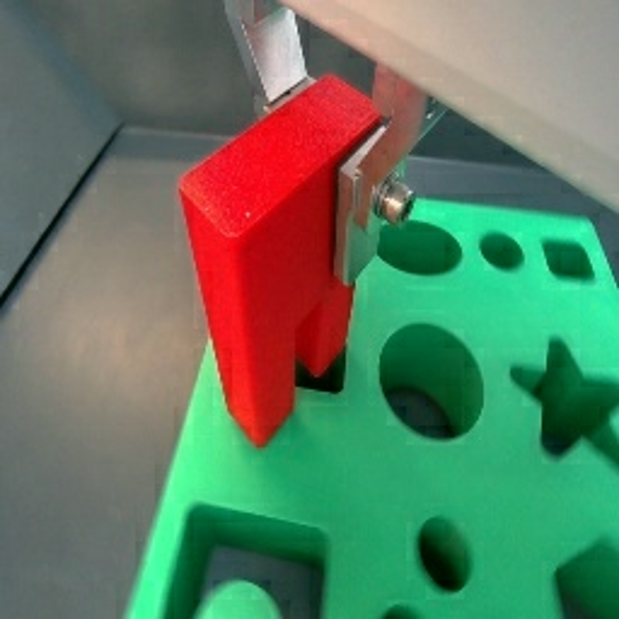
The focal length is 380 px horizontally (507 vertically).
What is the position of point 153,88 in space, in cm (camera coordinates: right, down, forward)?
(-15.0, -16.7, 37.6)

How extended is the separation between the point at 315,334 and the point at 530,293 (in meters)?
0.140

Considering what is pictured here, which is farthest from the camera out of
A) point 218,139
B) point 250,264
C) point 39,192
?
point 218,139

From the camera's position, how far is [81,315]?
0.920 ft

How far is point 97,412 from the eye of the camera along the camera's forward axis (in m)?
0.241

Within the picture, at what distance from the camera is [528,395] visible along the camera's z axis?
0.186 m

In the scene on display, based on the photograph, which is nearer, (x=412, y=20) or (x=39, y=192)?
(x=412, y=20)

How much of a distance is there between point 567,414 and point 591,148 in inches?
7.50

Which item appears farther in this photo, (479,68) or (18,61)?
(18,61)

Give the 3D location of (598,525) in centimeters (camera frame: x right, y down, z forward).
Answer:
(12.3, 6.8, 15.6)

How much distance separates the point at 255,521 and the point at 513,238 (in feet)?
0.667

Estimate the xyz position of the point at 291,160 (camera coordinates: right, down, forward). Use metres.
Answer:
(-0.003, -0.032, 0.110)

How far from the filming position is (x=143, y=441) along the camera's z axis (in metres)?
0.231

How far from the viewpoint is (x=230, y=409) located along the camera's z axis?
176mm

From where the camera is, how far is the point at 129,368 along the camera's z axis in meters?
0.257

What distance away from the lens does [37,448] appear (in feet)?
0.754

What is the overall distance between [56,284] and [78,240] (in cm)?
3.8

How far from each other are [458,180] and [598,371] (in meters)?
0.198

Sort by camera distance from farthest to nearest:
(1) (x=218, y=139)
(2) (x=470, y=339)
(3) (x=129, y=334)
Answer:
(1) (x=218, y=139) > (3) (x=129, y=334) > (2) (x=470, y=339)

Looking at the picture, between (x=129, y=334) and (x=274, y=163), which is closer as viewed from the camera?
(x=274, y=163)

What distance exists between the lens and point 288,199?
0.105 meters

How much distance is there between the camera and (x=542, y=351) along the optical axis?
0.198 meters

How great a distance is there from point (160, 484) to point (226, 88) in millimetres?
277
